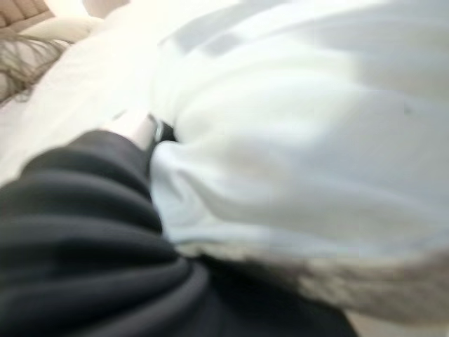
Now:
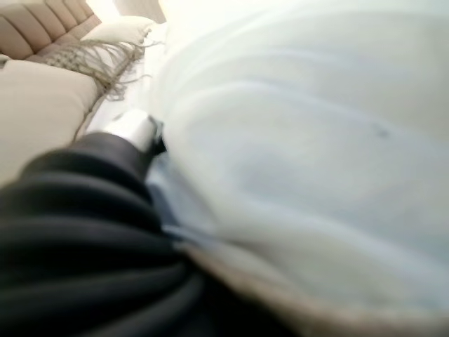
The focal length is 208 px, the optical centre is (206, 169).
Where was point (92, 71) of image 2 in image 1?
[7, 68]
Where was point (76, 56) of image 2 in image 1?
out of view
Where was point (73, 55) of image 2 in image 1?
out of view
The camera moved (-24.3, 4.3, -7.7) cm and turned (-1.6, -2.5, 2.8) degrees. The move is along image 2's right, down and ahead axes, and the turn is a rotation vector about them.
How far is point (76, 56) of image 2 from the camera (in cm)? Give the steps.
Match in image 1: out of view, so can't triangulate
Depth ≈ 83.8 cm
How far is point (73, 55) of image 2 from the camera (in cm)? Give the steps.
Match in image 1: out of view, so can't triangulate
Depth ≈ 83.9 cm
